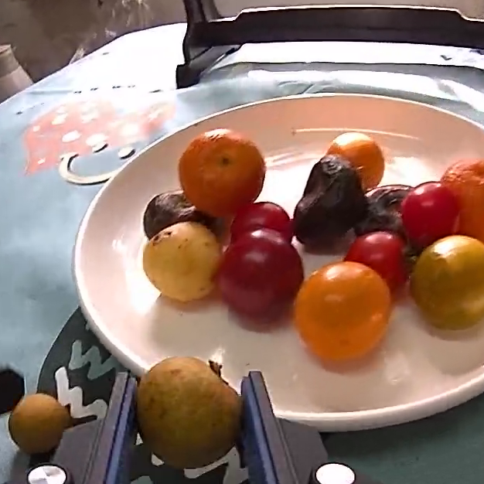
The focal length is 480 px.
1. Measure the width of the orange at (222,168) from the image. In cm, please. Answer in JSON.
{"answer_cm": 4.4}
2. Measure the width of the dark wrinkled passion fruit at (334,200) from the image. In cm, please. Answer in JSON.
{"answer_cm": 3.2}
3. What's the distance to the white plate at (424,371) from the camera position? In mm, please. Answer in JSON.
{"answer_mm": 170}
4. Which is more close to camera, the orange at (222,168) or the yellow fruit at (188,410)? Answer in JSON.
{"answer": "yellow fruit"}
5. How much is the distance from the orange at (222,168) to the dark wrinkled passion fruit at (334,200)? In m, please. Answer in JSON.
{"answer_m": 0.056}
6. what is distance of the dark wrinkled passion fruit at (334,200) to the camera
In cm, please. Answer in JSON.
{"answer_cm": 21.8}
